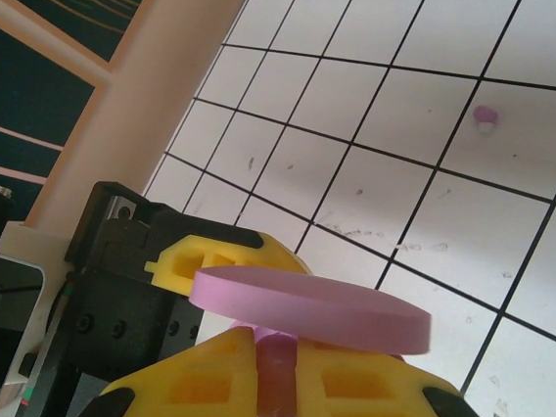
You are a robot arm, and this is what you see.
does the camera sit more than 20 cm from the spot at pixel (515, 113)
Yes
Tell me which of the spot at pixel (377, 360) and the spot at pixel (349, 228) sits nearer to the lens.
The spot at pixel (377, 360)
The spot at pixel (220, 293) is how far from the camera?
8.7 cm
